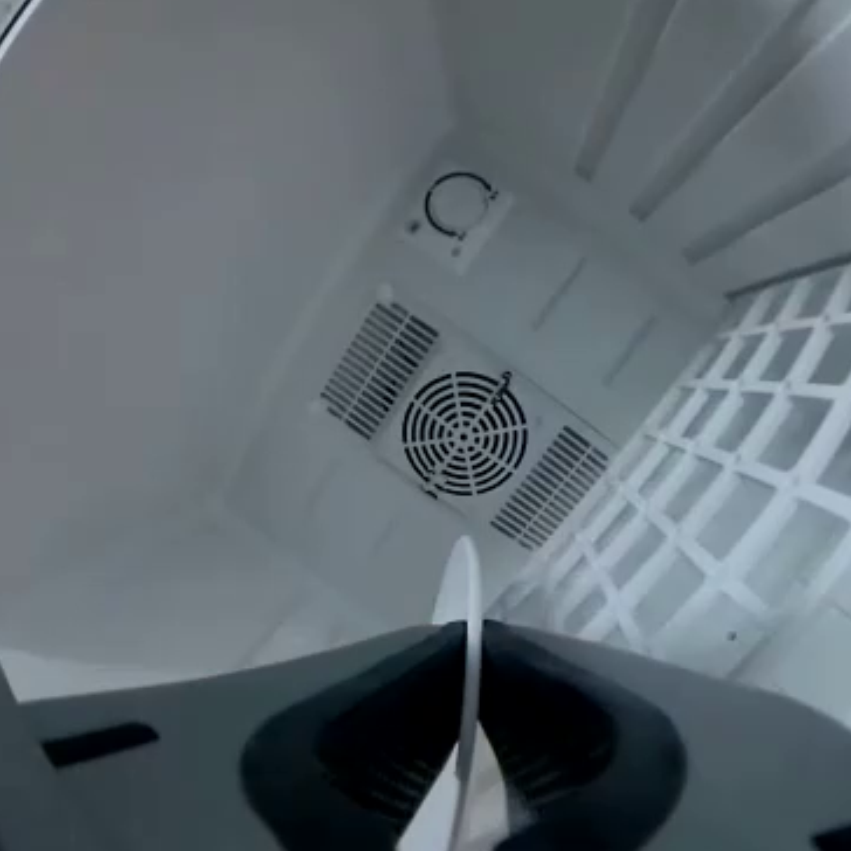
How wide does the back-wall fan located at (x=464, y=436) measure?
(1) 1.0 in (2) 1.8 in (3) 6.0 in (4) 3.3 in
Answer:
4
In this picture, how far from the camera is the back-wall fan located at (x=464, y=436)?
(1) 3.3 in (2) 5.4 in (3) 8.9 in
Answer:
3
